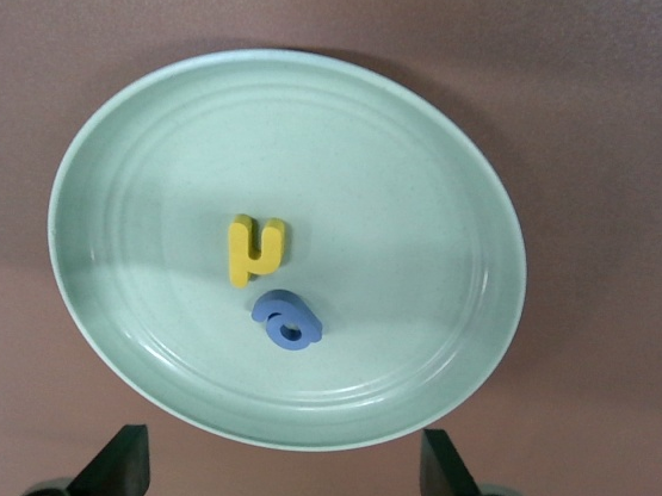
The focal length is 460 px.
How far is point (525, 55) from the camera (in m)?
0.160
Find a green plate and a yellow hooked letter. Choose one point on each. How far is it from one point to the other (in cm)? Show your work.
Green plate: pixel (408, 163), depth: about 17.8 cm
Yellow hooked letter: pixel (253, 250), depth: about 20.5 cm
Offset in the image plane: about 7.1 cm
Depth offset = 20.5 - 17.8 = 2.7 cm
Distance = sqrt(offset in the image plane^2 + depth offset^2) = sqrt(7.1^2 + 2.7^2) = 7.6 cm
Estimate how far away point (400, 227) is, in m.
0.195
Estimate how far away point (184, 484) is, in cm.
33.8
